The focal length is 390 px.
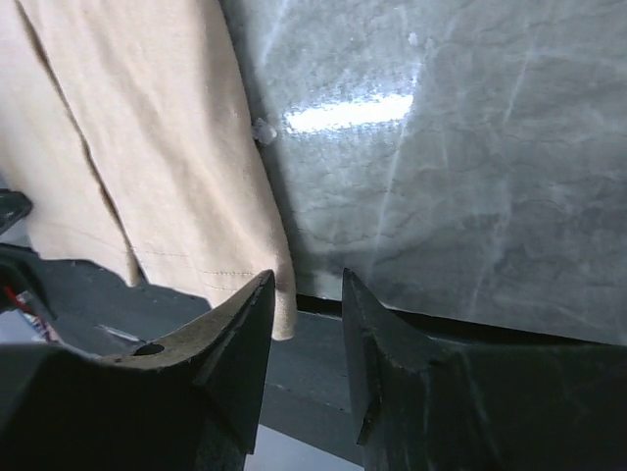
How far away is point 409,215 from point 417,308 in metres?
0.04

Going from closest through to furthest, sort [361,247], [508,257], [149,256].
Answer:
1. [508,257]
2. [361,247]
3. [149,256]

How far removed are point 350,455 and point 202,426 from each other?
0.19 metres

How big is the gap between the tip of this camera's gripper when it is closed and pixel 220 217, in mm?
46

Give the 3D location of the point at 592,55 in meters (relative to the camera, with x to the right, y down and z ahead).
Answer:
(0.056, -0.037, 0.078)

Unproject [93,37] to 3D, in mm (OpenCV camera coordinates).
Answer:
(-88, -75, 147)

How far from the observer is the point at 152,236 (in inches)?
7.95

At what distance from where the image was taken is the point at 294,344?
0.625 feet

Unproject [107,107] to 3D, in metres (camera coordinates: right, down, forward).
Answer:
(-0.094, -0.055, 0.167)

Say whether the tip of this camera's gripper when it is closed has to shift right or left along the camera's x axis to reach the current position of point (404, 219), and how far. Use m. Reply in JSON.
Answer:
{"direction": "right", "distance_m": 0.032}

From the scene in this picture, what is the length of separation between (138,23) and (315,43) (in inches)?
2.65

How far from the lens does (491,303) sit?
0.406ft

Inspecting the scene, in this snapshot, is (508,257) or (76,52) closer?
(508,257)

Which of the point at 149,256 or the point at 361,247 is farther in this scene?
the point at 149,256

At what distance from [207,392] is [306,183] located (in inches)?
3.25

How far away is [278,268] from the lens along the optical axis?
0.15 m

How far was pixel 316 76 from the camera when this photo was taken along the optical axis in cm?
11.1

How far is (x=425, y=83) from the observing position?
98 mm

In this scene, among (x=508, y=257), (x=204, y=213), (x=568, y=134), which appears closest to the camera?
(x=568, y=134)

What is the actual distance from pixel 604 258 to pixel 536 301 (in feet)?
0.08

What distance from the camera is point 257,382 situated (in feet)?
0.38

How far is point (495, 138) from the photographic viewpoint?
9.6cm

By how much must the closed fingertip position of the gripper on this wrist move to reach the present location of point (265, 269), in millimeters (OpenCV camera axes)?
(-17, -4, 7)

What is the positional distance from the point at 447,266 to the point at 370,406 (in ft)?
0.21

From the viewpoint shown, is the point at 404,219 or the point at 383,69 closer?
the point at 383,69

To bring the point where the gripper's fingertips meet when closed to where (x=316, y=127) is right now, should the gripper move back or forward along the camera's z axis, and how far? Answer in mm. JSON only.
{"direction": "back", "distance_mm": 29}

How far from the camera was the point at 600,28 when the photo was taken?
2.98 inches
